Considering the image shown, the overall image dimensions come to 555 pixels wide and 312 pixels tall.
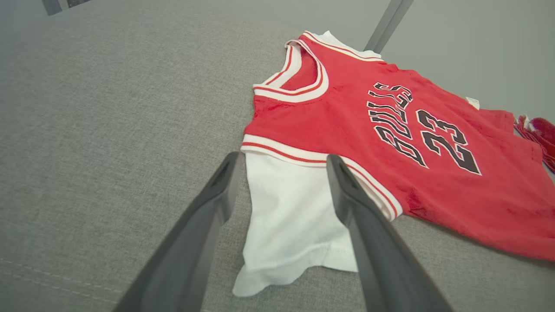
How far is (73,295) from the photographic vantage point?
0.12 metres

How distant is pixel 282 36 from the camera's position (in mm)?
354

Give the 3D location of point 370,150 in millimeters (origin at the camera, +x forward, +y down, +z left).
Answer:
(211, 1, -93)

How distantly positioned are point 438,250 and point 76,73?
1.210ft

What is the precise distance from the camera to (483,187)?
23.1 cm

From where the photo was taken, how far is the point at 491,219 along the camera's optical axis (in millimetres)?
210

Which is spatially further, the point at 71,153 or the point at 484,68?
the point at 484,68

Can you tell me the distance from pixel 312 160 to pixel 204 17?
28.9 centimetres

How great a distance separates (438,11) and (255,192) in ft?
2.65

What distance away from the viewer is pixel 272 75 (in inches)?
10.29

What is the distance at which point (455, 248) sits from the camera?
187mm

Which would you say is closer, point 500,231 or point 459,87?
point 500,231

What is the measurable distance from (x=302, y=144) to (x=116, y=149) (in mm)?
153

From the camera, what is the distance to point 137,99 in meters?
0.19

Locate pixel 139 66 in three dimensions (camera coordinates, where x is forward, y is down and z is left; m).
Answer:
(0.215, -0.086, 0.143)

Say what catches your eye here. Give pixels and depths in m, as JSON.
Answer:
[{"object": "sleeve", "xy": [290, 207], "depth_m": 0.153}]

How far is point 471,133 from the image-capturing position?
298mm

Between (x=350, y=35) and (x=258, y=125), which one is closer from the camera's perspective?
(x=258, y=125)
